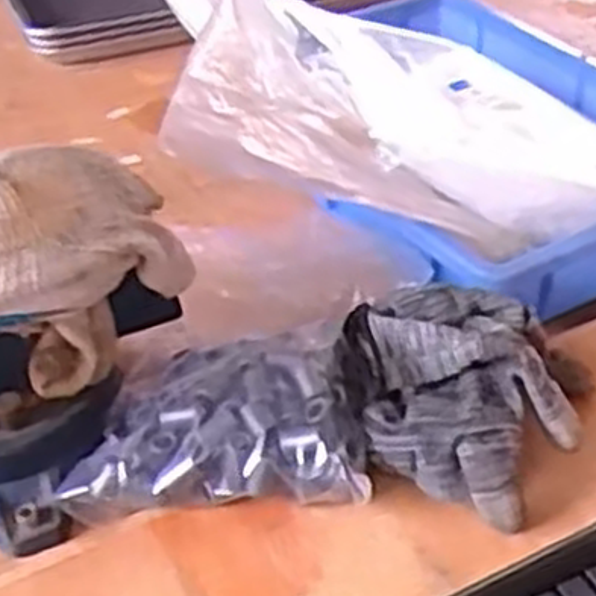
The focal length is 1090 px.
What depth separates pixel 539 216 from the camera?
0.639m

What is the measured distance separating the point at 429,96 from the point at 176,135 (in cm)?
19.8

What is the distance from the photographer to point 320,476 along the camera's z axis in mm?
509

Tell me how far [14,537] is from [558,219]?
1.137 feet

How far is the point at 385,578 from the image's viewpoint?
48.6 cm

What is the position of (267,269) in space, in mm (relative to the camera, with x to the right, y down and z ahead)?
(-19, -18, 678)

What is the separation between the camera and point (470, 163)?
0.630 meters

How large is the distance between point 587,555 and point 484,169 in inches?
9.52

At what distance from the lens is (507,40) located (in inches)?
33.48

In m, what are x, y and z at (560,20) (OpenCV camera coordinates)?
(0.244, -0.258, 0.991)

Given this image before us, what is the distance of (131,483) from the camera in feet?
1.737

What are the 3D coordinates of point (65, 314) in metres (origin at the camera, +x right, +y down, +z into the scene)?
(-0.110, 0.008, 0.528)

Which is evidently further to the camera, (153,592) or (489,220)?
(489,220)

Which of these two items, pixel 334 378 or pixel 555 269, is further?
pixel 555 269

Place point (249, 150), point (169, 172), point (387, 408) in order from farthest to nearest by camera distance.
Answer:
point (169, 172)
point (249, 150)
point (387, 408)

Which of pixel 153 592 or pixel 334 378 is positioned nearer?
pixel 153 592

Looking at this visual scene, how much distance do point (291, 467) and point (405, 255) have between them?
173 mm

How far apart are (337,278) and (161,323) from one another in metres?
0.107

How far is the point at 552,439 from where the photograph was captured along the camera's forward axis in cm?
52.1

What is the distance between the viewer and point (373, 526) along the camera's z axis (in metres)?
0.512

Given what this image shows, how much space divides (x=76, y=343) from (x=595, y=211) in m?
0.308

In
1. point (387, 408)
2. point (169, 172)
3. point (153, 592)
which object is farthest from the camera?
point (169, 172)

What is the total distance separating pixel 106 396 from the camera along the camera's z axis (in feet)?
1.915
